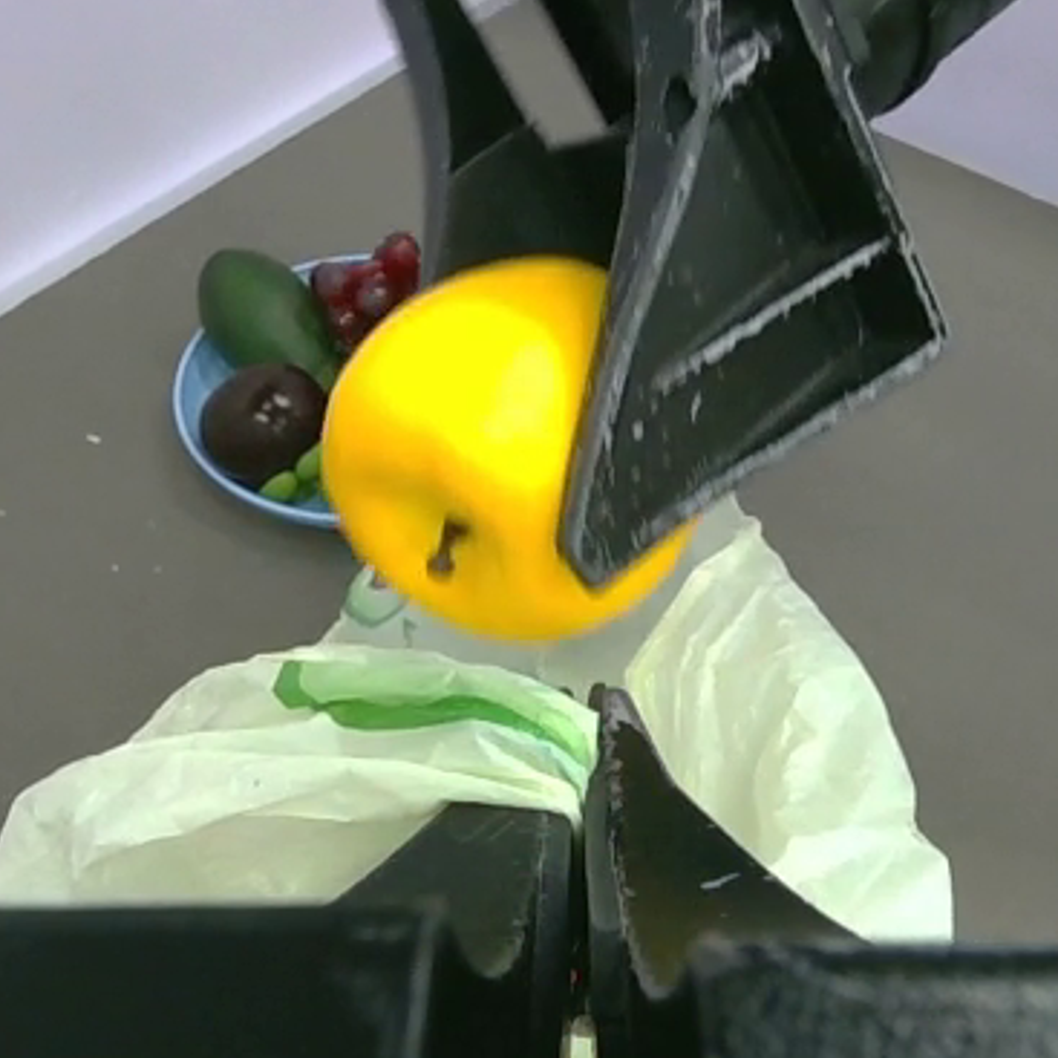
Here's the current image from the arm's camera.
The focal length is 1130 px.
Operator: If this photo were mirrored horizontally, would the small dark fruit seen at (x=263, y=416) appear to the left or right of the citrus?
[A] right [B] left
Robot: A
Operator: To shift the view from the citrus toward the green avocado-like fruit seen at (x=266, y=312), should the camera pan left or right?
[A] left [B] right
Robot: A
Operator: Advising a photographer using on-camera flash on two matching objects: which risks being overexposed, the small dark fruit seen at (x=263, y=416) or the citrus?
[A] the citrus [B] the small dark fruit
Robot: A
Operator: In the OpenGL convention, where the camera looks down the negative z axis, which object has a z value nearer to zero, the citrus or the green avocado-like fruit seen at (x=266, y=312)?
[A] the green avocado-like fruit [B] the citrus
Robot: B
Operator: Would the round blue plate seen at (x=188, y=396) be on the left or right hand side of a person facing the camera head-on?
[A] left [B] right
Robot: B
